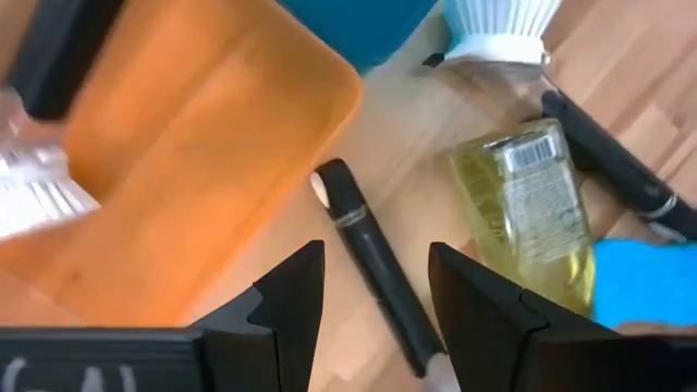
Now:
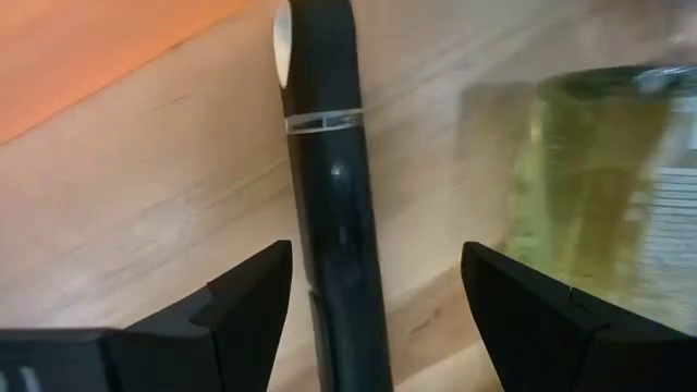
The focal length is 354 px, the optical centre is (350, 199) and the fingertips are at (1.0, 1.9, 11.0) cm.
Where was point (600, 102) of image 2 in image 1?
[473, 159]
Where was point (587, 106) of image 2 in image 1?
[469, 163]
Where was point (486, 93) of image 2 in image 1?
[428, 161]
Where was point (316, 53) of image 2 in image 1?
[337, 190]
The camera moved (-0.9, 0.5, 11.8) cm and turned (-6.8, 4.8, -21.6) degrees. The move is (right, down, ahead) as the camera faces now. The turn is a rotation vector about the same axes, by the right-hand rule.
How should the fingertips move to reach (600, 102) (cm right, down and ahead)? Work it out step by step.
In image 1: (473, 159)
Lens distortion: small
Corrected for the turn = (473, 159) rotated by (6.8, -4.8, 21.6) degrees = (456, 161)
Disparity in x = 456 - 600 = -144 px
Pixels from centre = 456 - 350 = 106 px
Depth = (focal length · move right - pixels from centre · move ahead) / disparity = (354 · (-0.9) - 106 · 11.8) / (-144) = (-318.6 - 1250.8) / (-144) = -1569.4 / (-144) = 10.9 cm
Right of the camera = (x - centre x) · depth / focal length = (600 - 350) · 10.9 / 354 = 7.7 cm
Down from the camera = (y - centre y) · depth / focal length = (102 - 199) · 10.9 / 354 = -3.0 cm
Offset = (right, down, depth) - fingertips = (7.7, -3.0, 10.9) - (1.0, 1.9, 11.0) = (6.7, -4.9, -0.1) cm
Is that point where the fingertips would close? no
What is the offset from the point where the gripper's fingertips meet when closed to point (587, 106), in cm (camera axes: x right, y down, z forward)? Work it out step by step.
In image 1: (469, 163)
Lens distortion: small
Corrected for the turn = (469, 163) rotated by (6.8, -4.8, 21.6) degrees = (451, 163)
Disparity in x = 451 - 587 = -136 px
Pixels from centre = 451 - 350 = 101 px
Depth = (focal length · move right - pixels from centre · move ahead) / disparity = (354 · (-0.9) - 101 · 11.8) / (-136) = (-318.6 - 1191.8) / (-136) = -1510.4 / (-136) = 11.1 cm
Right of the camera = (x - centre x) · depth / focal length = (587 - 350) · 11.1 / 354 = 7.4 cm
Down from the camera = (y - centre y) · depth / focal length = (106 - 199) · 11.1 / 354 = -2.9 cm
Offset = (right, down, depth) - fingertips = (7.4, -2.9, 11.1) - (1.0, 1.9, 11.0) = (6.4, -4.8, 0.1) cm
Is that point where the fingertips would close? no
